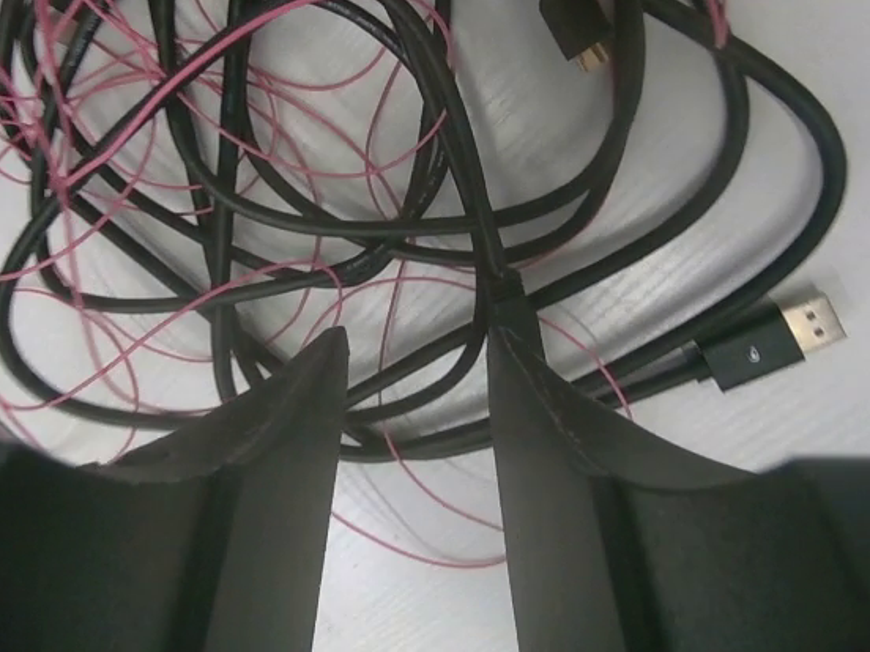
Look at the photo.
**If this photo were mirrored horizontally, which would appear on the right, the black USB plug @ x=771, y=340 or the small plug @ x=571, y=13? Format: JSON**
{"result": "the small plug"}

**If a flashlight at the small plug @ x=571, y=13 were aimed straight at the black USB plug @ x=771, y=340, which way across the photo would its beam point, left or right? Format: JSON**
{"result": "right"}

